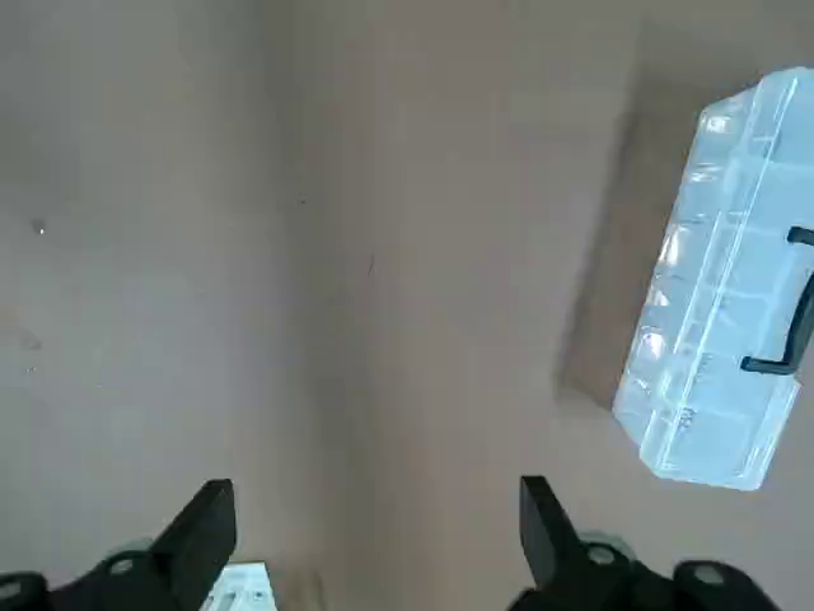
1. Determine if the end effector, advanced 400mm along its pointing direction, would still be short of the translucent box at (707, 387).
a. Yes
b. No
b. No
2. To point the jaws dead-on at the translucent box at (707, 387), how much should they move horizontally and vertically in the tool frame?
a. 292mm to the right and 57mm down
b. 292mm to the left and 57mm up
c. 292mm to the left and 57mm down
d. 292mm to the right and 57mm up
a. 292mm to the right and 57mm down
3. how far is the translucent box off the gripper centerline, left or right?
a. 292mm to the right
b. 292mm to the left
a. 292mm to the right
